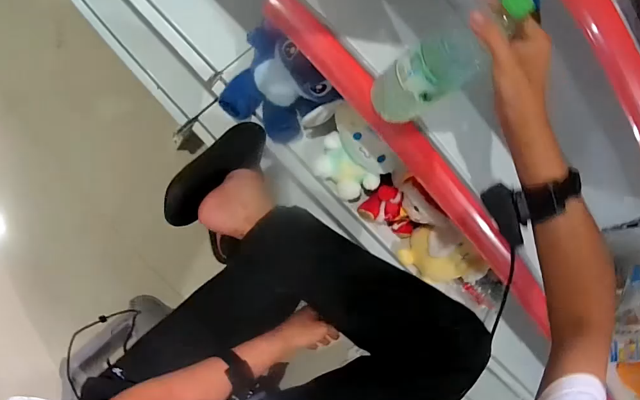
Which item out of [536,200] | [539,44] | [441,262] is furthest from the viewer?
[441,262]

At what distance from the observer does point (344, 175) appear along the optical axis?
754mm

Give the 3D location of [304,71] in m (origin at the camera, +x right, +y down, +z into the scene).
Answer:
(-0.023, -0.207, 0.610)

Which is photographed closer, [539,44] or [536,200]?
[539,44]

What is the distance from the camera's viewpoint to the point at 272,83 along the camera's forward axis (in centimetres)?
66.6

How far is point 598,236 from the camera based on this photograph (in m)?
0.321

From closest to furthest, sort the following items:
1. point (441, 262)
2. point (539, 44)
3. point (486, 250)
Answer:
point (539, 44) < point (486, 250) < point (441, 262)

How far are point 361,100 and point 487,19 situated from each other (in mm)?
241

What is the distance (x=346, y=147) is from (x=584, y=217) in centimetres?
45.3

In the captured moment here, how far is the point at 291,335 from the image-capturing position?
1.711 ft

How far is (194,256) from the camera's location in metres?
1.043

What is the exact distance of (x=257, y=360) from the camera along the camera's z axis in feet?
1.595

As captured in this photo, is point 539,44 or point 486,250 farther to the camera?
point 486,250

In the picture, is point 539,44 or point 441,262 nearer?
point 539,44

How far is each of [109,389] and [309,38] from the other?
539 millimetres

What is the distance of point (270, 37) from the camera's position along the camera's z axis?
2.091 feet

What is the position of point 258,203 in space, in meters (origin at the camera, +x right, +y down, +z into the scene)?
(-0.091, 0.006, 0.581)

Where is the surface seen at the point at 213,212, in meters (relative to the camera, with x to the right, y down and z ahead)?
(-0.152, 0.021, 0.555)

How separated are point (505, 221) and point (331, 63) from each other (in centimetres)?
30.1

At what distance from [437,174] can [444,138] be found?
5.5 cm

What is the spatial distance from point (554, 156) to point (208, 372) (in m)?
0.436

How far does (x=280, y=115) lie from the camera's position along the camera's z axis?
0.740 meters

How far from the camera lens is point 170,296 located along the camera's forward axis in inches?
39.10
